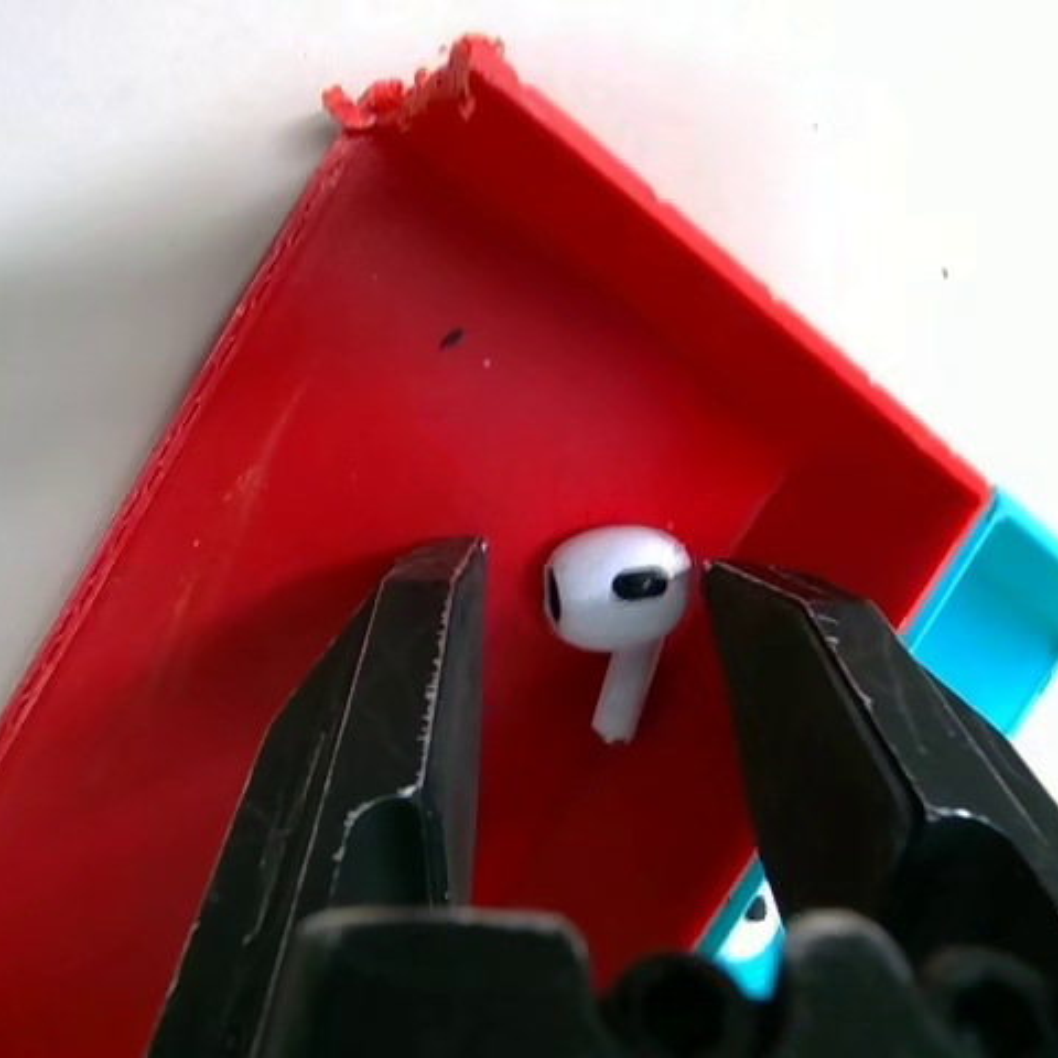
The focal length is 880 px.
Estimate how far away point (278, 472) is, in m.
0.097
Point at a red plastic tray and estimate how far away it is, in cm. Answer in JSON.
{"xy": [481, 340], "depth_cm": 10.1}
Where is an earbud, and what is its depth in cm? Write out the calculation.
Position in the image: (620, 578)
Edges: (544, 599), (660, 647)
Apparent size = √((660 − 544)² + (647 − 599)²) = 126 px
Actual size ≈ 1.6 cm
Distance from the camera = focal length × actual size ÷ apparent size = 880 × 1.6 ÷ 126 = 11.2 cm
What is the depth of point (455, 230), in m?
0.097
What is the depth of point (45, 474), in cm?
9.1
